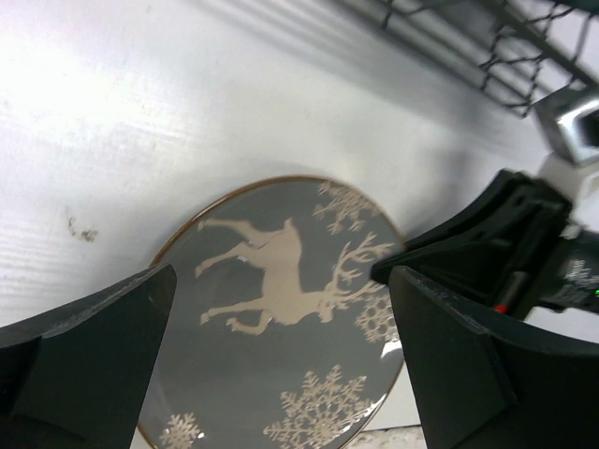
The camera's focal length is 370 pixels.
gripper tip distance to the dark grey deer plate seen at (281, 309):
12.1 centimetres
